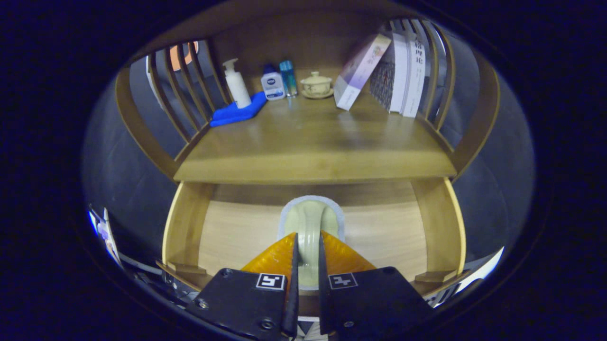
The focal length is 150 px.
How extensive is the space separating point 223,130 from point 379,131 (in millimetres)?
340

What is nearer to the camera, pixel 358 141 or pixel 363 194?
pixel 358 141

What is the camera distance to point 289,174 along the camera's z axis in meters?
0.201

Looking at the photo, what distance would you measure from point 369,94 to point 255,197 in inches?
17.52

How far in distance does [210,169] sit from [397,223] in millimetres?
364

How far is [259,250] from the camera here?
9.45 inches

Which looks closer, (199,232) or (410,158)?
(410,158)

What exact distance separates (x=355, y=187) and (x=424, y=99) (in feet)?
0.897

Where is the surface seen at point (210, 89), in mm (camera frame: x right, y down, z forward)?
(-289, -281, 313)

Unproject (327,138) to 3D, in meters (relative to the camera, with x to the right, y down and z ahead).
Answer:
(0.033, -0.063, 0.244)

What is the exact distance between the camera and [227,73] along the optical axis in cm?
27.7

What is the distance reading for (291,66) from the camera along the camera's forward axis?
1.003ft

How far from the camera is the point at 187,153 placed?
0.268 metres

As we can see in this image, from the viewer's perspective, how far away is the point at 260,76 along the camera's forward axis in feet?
1.157

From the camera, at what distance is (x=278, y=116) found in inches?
12.48

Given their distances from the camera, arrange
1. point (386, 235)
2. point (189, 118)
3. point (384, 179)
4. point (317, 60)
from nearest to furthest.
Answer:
point (384, 179)
point (386, 235)
point (189, 118)
point (317, 60)

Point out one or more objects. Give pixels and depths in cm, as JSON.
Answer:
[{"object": "open drawer", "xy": [227, 232], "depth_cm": 26.6}, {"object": "bench", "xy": [313, 142], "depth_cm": 24.1}]

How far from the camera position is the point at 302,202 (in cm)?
16.3
